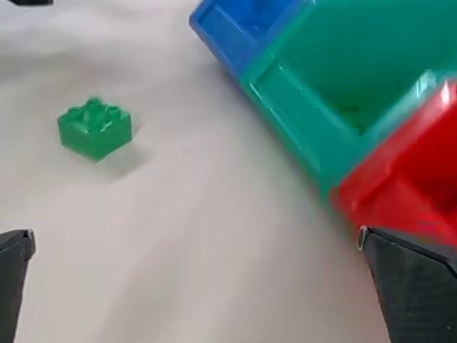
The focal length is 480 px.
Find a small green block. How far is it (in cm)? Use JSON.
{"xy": [95, 127], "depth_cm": 28.2}
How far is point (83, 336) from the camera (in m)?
0.188
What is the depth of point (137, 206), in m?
0.252
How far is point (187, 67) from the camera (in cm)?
38.9
